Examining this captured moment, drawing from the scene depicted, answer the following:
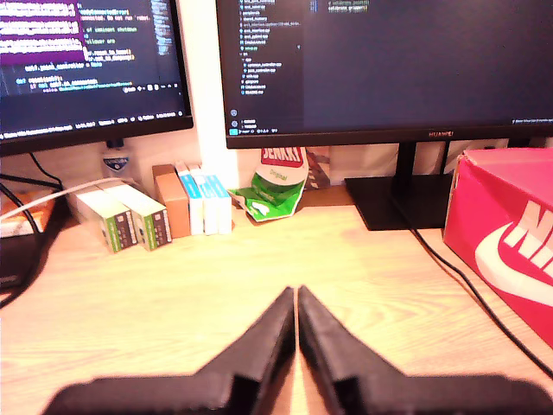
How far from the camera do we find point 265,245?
432mm

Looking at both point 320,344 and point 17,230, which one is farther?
point 17,230

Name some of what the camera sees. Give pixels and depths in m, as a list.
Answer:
- shoebox (505, 238): 0.378 m

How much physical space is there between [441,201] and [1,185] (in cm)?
54.6

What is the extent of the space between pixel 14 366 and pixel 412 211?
1.436 ft

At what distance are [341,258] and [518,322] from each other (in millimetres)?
162

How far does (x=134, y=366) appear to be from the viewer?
0.941 ft

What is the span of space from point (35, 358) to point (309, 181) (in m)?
0.432

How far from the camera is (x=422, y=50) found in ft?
1.520

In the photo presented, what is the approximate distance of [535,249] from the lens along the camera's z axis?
0.343m

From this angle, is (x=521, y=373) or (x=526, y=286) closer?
(x=521, y=373)

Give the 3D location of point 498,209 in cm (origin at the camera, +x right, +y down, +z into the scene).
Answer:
(21.0, -0.6, 38.9)

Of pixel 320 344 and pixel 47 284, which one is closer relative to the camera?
pixel 320 344

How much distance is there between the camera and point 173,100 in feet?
1.706

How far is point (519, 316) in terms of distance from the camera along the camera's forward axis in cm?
33.6

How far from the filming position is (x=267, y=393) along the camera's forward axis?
80 mm

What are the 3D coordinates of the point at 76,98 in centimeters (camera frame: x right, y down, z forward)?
(-23.6, -13.1, 44.2)

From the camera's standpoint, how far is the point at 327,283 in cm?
37.0
